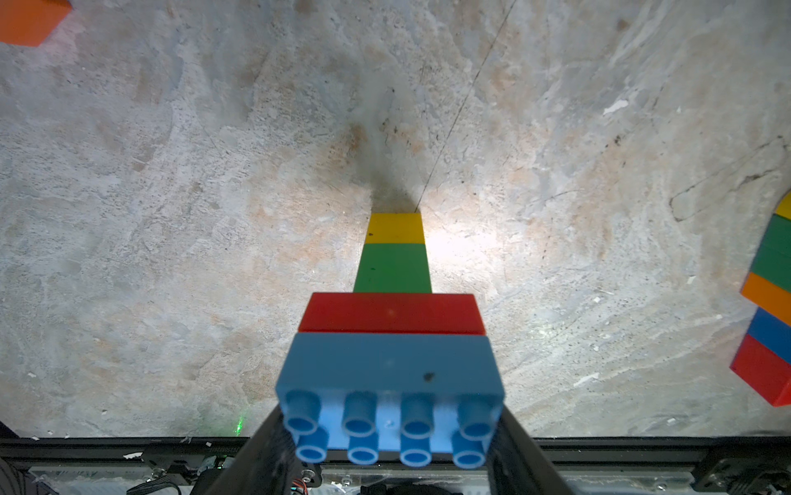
fingertips → the blue brick @ (355, 382): 1.1 inches.
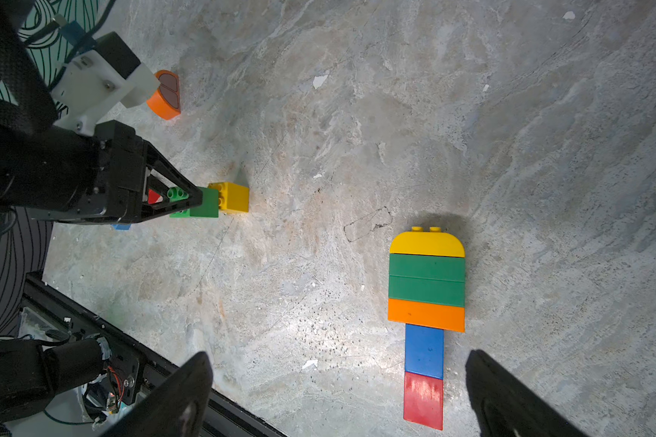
fingertips → the blue oblong lego brick @ (424, 340): 6.2 inches.
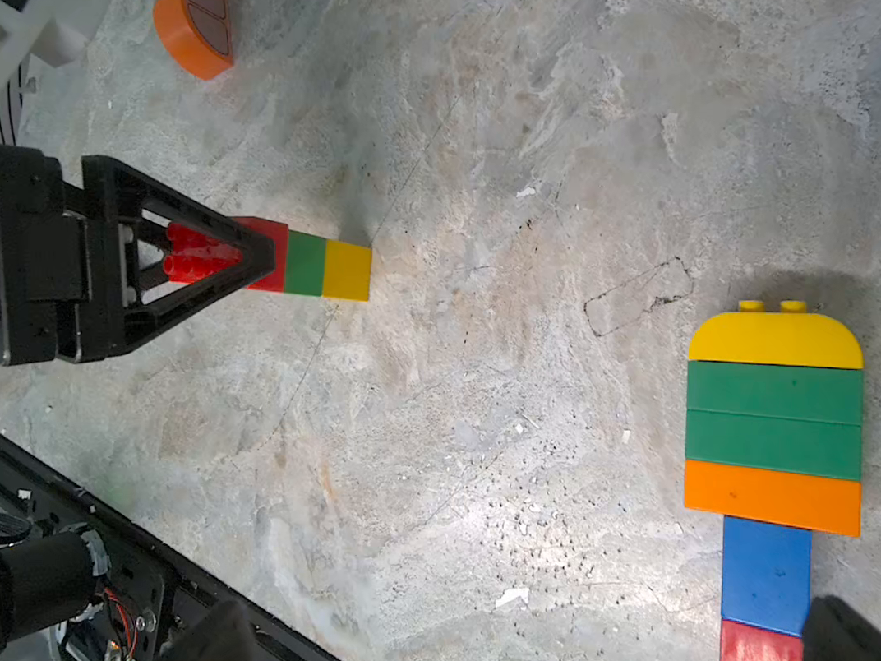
fingertips → the green brick @ (746, 390): 6.3 inches.
